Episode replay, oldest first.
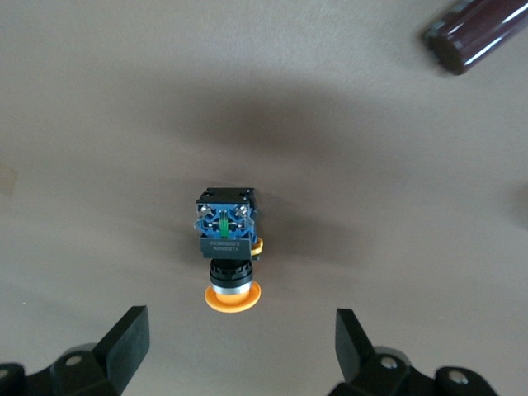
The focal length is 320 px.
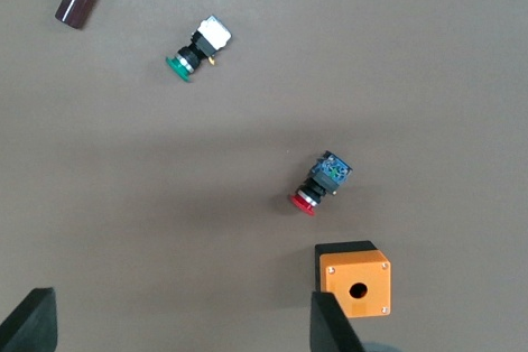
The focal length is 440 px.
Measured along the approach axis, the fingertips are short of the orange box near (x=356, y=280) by 33 centimeters.
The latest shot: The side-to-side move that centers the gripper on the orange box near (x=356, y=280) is 18 centimeters right.
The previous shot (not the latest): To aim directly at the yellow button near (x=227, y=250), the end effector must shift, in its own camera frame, up.
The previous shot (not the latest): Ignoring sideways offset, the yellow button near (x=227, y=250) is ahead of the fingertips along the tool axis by 4 centimeters.
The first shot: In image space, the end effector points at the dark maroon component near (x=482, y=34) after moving up.
